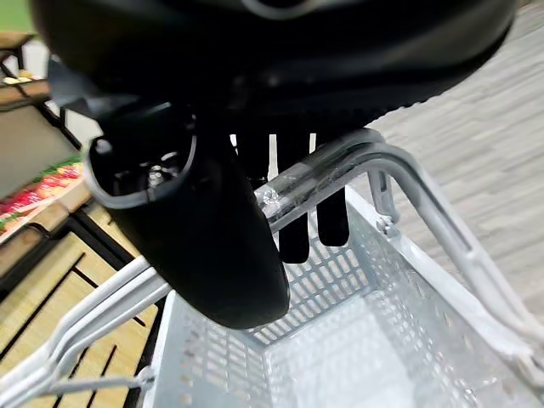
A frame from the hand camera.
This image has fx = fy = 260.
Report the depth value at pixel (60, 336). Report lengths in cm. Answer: 13.1 centimetres
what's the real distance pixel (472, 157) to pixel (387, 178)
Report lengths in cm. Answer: 116.0 centimetres
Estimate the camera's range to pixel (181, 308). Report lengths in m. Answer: 0.270 metres
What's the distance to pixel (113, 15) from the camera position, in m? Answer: 0.041 metres
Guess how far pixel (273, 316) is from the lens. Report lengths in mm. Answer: 98 millimetres
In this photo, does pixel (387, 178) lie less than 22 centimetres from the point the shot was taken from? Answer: Yes
